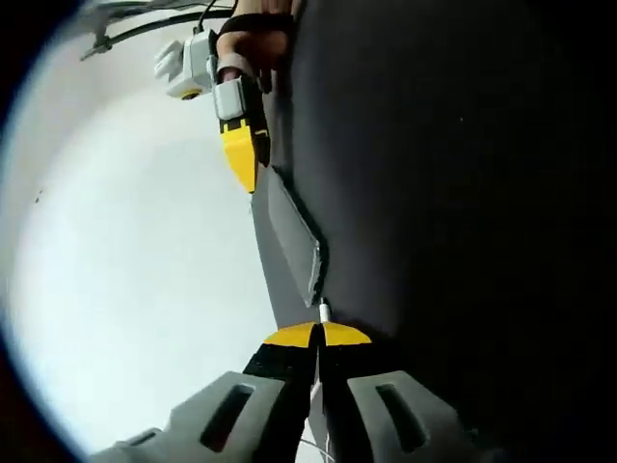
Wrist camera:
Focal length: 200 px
> Is pixel x=343, y=117 nearer to the camera than pixel x=425, y=99, or the other way round?
pixel x=425, y=99
> How far is pixel x=226, y=293 from me, looking through this camera in millimetres?
492 mm
> whats closer to the camera pixel x=241, y=186 or pixel x=334, y=174
pixel x=334, y=174
> Can you tell how far pixel x=251, y=74 is from the camera in millimetres?
146 mm
> Tell me the distance from the viewpoint to pixel x=401, y=294. Give it in millimetres.
83 mm
> Distance, pixel x=251, y=74 to pixel x=226, y=293 in millimetres?
497 mm
